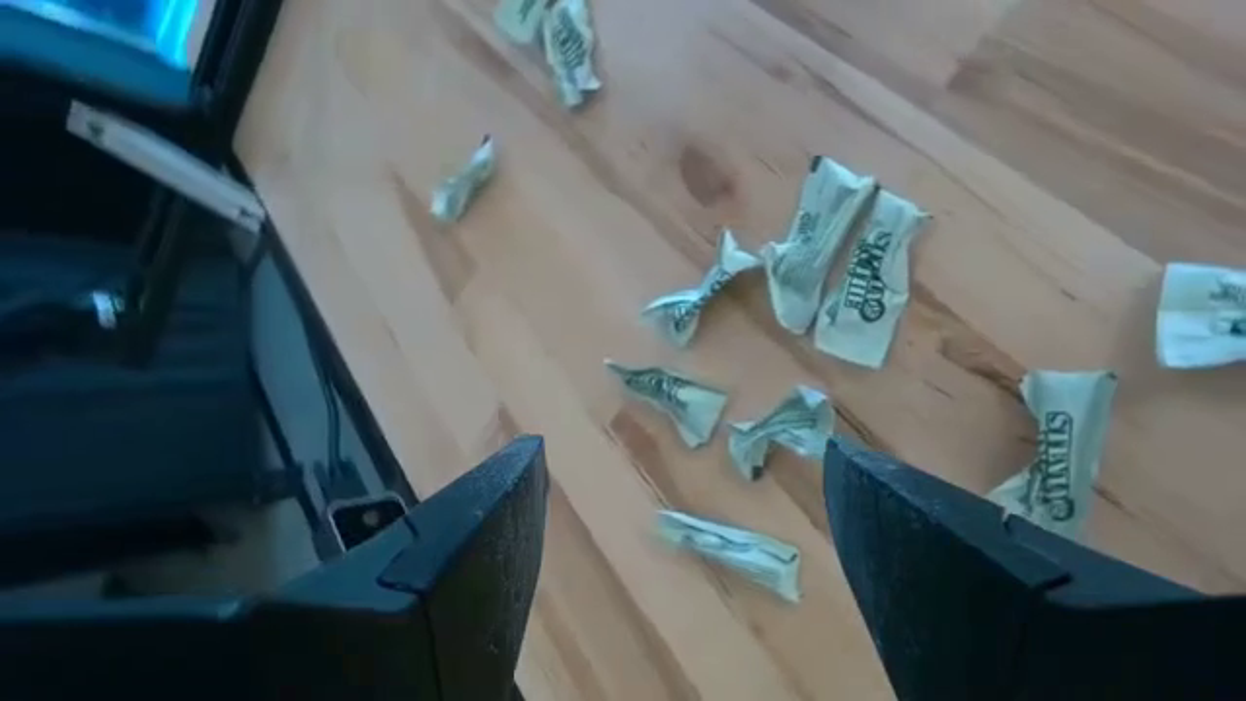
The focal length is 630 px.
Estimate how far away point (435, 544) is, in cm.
6.8
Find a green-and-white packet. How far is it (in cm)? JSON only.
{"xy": [859, 318], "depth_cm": 22.0}
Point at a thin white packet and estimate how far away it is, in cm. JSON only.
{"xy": [746, 552], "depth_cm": 24.6}
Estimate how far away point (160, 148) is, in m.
0.51
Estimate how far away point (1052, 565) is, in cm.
6.3
